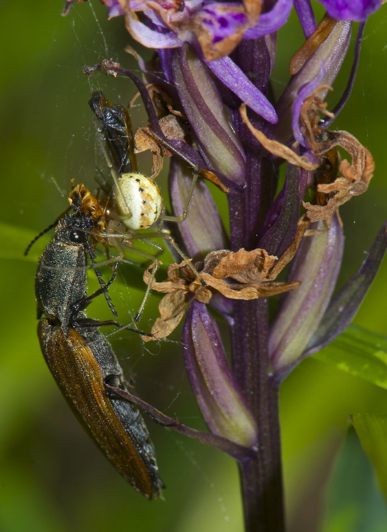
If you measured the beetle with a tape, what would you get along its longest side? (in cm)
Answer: 1.6 centimetres
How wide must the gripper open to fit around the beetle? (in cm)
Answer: 0.5 centimetres
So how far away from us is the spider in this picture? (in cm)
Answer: 3.6 centimetres
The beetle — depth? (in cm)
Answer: 4.2 centimetres
